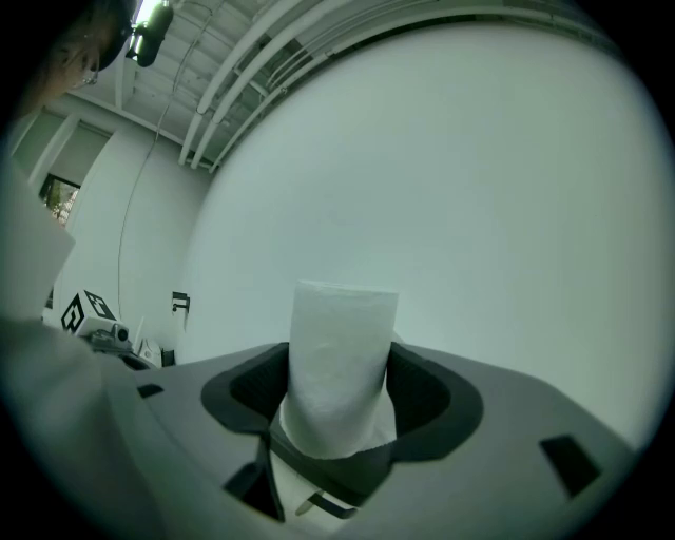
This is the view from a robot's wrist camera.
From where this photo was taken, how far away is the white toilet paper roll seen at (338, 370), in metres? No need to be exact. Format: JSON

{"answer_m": 0.08}

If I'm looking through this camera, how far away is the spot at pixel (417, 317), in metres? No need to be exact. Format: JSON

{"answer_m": 0.14}

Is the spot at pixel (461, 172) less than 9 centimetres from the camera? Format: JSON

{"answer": false}

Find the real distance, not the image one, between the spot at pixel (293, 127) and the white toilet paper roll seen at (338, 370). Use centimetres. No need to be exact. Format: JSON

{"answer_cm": 70}

